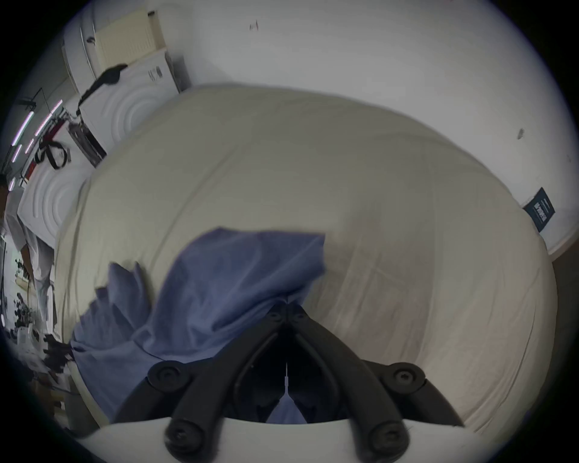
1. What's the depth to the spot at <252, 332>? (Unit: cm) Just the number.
7.4
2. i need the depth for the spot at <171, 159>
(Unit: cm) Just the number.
28.9
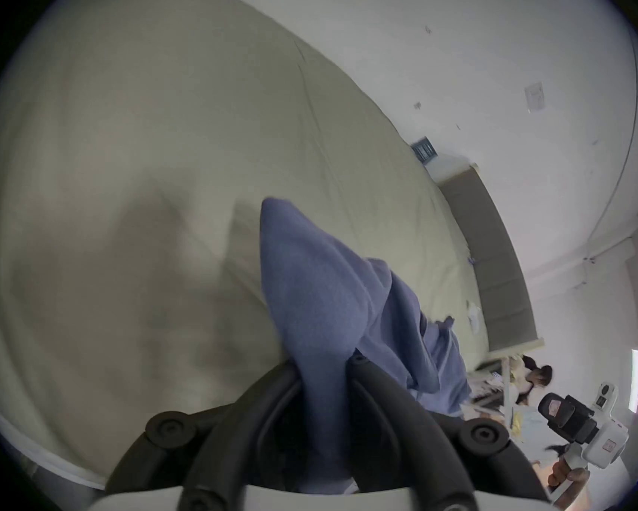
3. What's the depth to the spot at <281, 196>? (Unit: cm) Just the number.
19.2
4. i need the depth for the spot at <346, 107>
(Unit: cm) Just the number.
45.0
